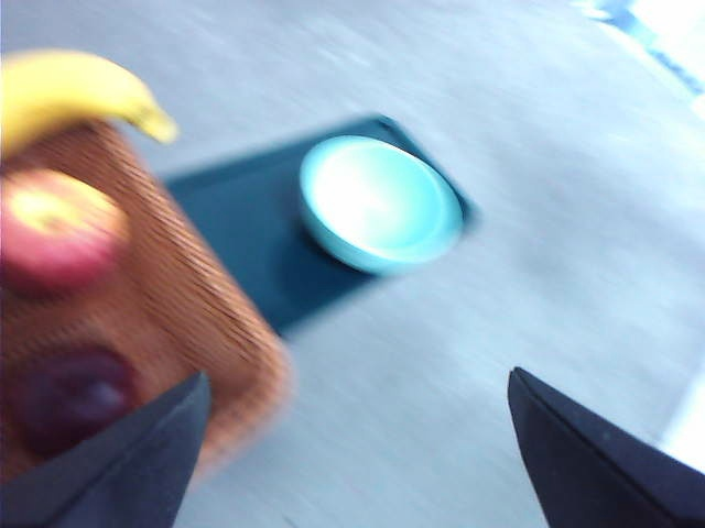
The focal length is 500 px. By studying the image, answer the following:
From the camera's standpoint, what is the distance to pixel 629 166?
662mm

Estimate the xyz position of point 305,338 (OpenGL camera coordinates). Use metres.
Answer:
(-0.041, -0.055, -0.370)

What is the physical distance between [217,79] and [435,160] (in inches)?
9.25

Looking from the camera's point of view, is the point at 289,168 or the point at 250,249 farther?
the point at 289,168

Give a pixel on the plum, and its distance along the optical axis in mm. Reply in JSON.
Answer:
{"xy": [72, 397], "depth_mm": 237}

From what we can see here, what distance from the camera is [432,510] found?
33.3 centimetres

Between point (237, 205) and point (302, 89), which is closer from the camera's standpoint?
point (237, 205)

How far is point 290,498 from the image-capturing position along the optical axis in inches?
12.13

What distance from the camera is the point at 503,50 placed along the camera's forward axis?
0.724 metres

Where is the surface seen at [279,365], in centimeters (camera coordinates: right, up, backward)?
(-4.6, -5.7, -28.3)

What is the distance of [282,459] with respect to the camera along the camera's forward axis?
31.9cm

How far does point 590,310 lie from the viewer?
1.603 ft

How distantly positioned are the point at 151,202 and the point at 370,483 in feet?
0.756

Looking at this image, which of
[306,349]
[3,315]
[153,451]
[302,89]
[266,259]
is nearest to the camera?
[153,451]

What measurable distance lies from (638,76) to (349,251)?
719 mm

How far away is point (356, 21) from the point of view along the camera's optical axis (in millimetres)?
632

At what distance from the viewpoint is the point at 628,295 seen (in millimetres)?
520

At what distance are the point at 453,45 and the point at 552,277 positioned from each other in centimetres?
36.7
